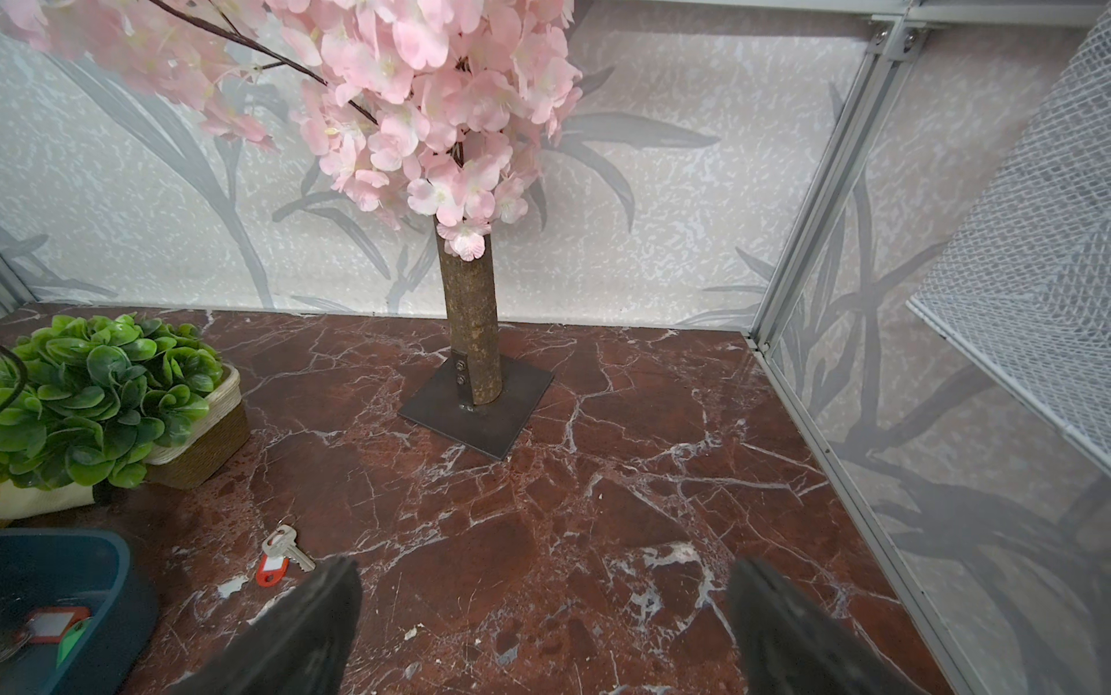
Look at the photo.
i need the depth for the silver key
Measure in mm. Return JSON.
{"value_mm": 344}
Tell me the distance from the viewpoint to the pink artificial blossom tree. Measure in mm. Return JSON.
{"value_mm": 229}
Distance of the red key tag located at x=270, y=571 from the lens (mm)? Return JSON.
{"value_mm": 329}
